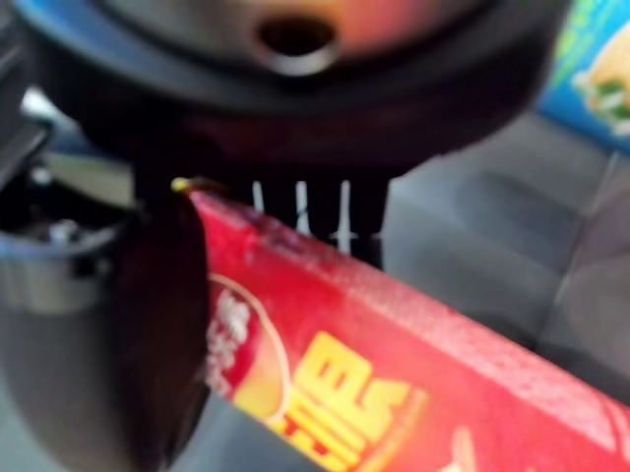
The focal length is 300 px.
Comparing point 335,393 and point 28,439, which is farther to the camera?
point 28,439

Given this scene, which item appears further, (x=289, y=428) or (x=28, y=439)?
(x=28, y=439)

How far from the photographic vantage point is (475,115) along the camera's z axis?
5.4 centimetres

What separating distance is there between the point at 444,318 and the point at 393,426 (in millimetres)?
31

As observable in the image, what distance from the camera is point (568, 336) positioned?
205mm

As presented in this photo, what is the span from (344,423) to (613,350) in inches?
7.53

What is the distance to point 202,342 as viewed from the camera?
0.271ft

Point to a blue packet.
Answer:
(595, 68)

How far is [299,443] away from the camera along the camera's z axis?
85mm

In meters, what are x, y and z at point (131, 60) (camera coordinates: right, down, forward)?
(-0.027, -0.028, 0.044)

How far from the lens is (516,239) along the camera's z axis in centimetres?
24.8

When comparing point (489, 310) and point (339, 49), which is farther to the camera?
point (489, 310)

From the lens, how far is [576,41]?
0.422 feet

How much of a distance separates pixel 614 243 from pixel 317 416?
0.25m

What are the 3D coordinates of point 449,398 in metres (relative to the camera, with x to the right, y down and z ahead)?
(0.033, 0.037, 0.073)

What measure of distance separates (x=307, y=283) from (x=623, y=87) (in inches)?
6.38

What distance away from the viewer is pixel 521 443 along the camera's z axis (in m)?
0.07

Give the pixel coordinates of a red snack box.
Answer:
(413, 363)

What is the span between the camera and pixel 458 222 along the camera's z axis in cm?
26.1
